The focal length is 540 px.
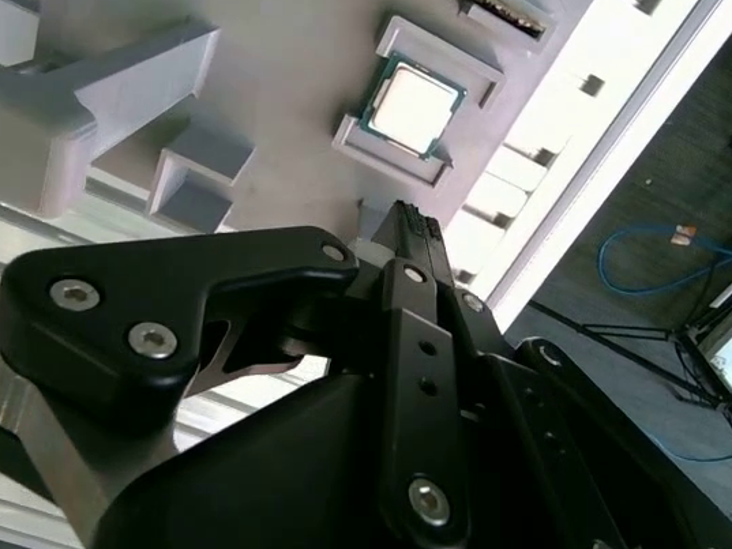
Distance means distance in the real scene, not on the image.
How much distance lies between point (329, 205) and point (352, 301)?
179 mm

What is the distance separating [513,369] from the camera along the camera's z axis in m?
0.099

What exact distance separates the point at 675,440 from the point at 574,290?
64.0 cm

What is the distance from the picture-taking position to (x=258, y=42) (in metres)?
0.245

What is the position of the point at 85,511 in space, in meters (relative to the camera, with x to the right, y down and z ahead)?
(-0.035, 0.030, 0.067)

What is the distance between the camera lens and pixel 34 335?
0.070m

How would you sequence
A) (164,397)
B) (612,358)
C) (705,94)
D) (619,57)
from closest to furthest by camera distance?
(164,397) → (619,57) → (705,94) → (612,358)

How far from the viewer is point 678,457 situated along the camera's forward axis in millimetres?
1601

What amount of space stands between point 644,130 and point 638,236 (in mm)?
1093

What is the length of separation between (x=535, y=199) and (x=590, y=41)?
80 mm

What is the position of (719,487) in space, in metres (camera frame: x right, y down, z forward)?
(1.110, 0.669, 1.673)

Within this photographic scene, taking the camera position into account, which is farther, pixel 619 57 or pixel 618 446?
pixel 619 57

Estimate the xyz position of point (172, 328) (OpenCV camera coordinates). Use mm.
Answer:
(-28, 8, 77)

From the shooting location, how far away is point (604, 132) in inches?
10.49

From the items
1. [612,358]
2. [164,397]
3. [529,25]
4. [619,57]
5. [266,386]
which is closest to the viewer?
[164,397]

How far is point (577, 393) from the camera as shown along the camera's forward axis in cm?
10.9

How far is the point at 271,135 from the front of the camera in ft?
0.876

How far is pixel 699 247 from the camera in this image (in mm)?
1242

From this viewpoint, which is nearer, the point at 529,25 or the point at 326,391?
the point at 326,391

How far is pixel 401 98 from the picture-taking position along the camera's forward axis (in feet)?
0.793

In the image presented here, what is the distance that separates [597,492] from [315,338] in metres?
0.059

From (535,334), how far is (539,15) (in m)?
1.256

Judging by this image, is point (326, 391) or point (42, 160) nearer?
point (326, 391)
